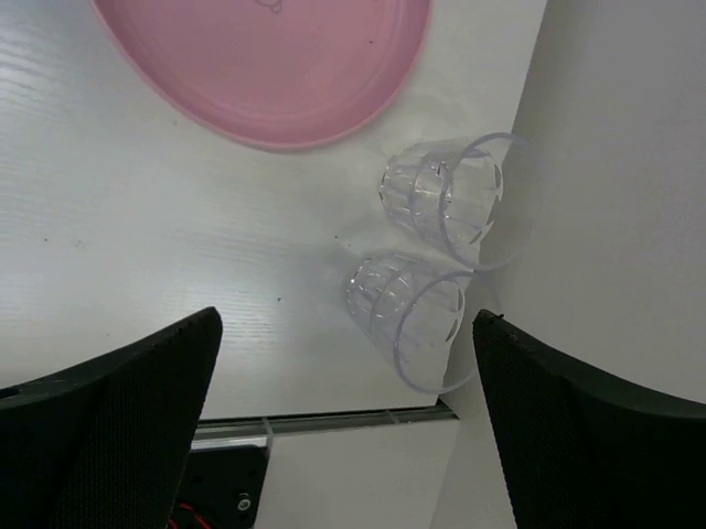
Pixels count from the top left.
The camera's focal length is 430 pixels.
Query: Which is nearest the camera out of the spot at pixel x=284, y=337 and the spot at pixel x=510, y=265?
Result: The spot at pixel x=284, y=337
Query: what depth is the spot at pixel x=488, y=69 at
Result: About 33.8cm
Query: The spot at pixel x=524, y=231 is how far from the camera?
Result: About 37.3cm
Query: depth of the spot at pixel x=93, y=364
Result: About 9.5cm
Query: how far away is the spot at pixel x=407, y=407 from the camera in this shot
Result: About 40.0cm
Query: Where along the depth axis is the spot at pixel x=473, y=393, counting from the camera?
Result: About 41.3cm
